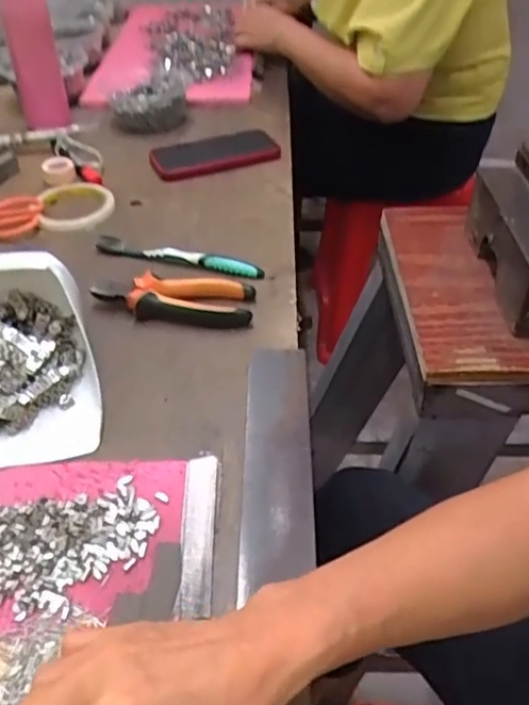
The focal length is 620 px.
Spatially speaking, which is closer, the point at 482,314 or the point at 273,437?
the point at 273,437

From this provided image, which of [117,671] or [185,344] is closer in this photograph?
[117,671]

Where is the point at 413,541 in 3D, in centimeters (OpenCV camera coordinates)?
(8.0, 10.2, 33.9)

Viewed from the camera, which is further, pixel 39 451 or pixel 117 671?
pixel 39 451

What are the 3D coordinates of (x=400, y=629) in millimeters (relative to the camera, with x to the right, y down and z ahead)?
(70, 142, 322)

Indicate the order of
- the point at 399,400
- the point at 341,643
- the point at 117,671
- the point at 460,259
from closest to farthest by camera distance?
1. the point at 117,671
2. the point at 341,643
3. the point at 460,259
4. the point at 399,400

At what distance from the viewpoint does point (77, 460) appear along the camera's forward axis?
45.6cm

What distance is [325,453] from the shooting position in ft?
3.570

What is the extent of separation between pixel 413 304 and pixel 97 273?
338 millimetres

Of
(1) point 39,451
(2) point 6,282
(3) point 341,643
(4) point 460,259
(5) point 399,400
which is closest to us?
(3) point 341,643

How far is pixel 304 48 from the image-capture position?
1.066 metres

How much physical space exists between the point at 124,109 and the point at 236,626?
0.784 metres

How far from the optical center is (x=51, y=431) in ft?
1.578

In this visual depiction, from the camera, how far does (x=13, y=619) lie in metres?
0.370

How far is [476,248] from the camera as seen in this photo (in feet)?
2.346

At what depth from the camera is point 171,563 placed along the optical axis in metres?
0.393

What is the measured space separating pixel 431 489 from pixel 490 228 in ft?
0.945

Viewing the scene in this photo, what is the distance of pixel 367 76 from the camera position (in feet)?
3.366

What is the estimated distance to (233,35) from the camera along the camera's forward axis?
1212mm

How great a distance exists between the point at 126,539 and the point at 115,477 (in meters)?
0.052

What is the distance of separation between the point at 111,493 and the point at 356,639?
195mm

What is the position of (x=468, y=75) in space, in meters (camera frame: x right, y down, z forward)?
(0.376, -0.510, 1.123)

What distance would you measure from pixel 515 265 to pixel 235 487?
1.116ft
